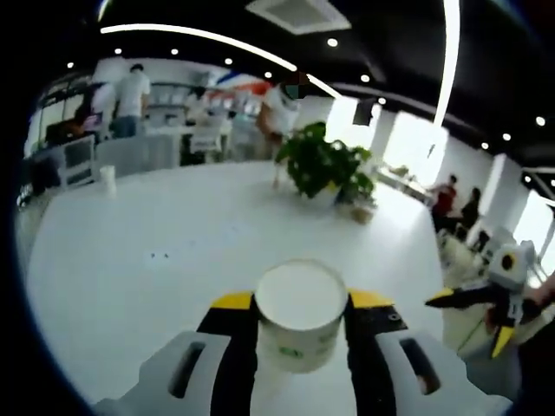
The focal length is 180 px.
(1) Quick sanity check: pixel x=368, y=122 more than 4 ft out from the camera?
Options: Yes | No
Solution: Yes
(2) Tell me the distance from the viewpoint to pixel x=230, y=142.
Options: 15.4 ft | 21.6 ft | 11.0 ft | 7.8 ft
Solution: 7.8 ft
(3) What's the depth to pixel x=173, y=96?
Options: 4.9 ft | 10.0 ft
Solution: 10.0 ft
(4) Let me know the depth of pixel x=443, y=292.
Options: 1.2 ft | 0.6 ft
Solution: 0.6 ft
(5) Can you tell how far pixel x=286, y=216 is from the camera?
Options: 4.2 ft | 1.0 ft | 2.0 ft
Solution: 2.0 ft
